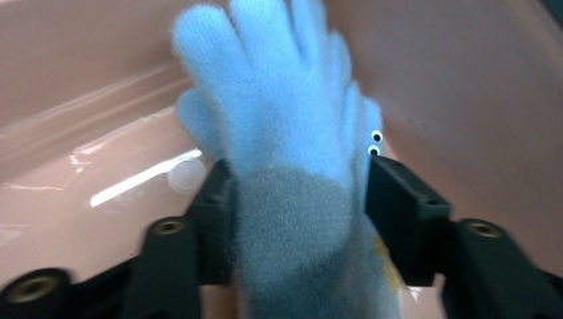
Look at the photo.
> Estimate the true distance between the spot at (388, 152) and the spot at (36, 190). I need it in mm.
About 157 mm.
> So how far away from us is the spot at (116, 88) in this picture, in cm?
About 12.8 cm.
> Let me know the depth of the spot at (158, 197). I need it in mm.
About 126 mm.
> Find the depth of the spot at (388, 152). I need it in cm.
About 14.0 cm.
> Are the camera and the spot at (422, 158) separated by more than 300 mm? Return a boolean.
False
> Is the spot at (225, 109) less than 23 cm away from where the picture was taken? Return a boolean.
True
